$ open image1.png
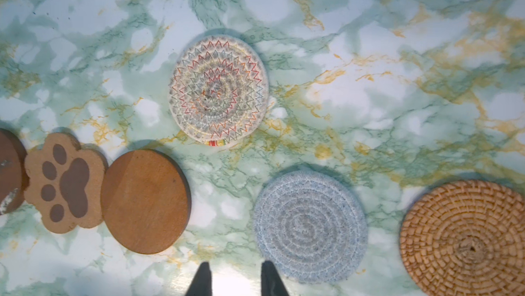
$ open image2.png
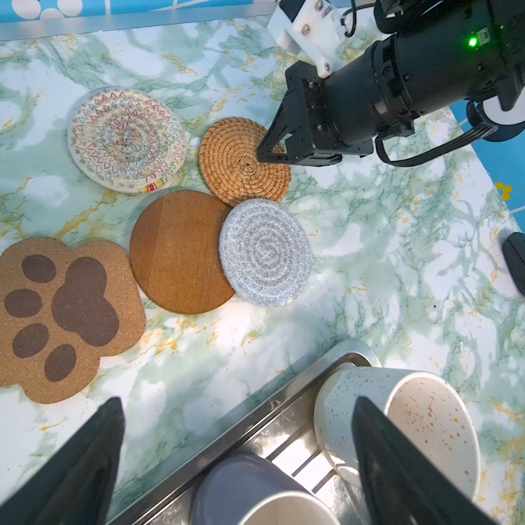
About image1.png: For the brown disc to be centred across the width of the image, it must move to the left.
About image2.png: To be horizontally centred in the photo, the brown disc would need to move right.
